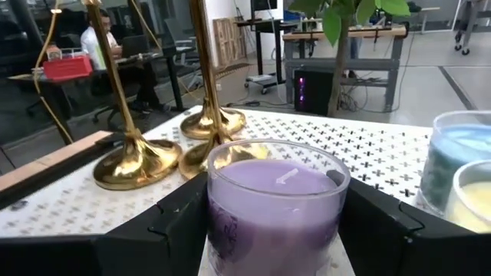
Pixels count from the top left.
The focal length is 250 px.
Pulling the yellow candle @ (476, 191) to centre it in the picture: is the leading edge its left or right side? left
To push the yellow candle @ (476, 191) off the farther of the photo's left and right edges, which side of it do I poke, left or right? right
